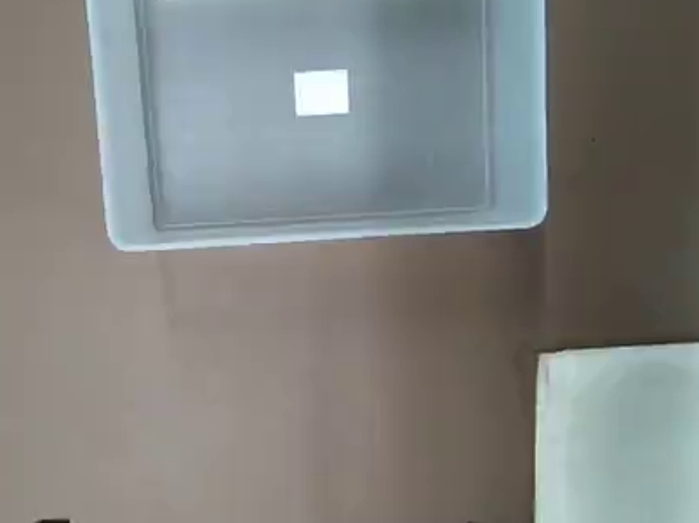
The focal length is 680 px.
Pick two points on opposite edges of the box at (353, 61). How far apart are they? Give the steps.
True size: about 32.8 cm
Edge pixels: (94, 77), (543, 51)
Apparent size = sqrt((543 - 94)^2 + (77 - 51)^2) = 450 px
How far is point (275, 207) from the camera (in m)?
0.595
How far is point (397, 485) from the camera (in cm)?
62.5
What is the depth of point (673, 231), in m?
0.596
